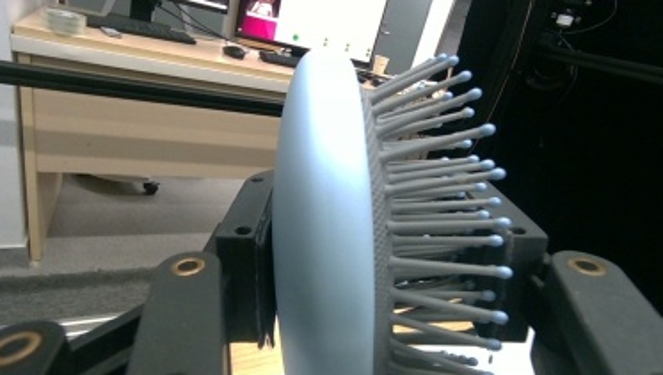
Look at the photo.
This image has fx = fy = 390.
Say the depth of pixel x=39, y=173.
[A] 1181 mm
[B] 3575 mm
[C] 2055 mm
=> [A]
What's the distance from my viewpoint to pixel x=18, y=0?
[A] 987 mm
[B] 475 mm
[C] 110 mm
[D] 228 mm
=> [A]
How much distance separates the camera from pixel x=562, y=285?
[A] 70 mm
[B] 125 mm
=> [A]
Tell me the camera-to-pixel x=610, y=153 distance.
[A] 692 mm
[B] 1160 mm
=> [B]
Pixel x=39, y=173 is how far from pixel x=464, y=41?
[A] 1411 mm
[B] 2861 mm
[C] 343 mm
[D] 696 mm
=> [A]
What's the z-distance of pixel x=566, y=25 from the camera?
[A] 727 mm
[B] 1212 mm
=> [B]
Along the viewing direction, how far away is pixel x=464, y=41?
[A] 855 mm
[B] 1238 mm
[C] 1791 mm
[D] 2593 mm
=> [B]
